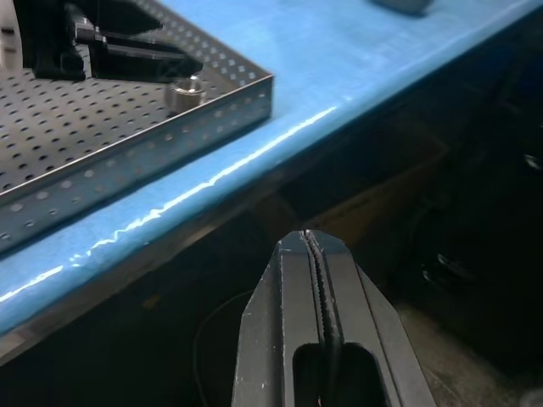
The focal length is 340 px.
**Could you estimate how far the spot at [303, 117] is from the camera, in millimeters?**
Roughly 308 millimeters.

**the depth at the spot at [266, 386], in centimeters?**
Roughly 5.7 centimeters.

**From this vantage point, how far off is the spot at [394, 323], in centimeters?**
Roughly 6.7 centimeters.

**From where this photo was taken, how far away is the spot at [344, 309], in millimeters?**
Roughly 67 millimeters.

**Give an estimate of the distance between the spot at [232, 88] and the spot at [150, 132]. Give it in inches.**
Roughly 4.4 inches.

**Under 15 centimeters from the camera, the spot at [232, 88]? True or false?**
False.

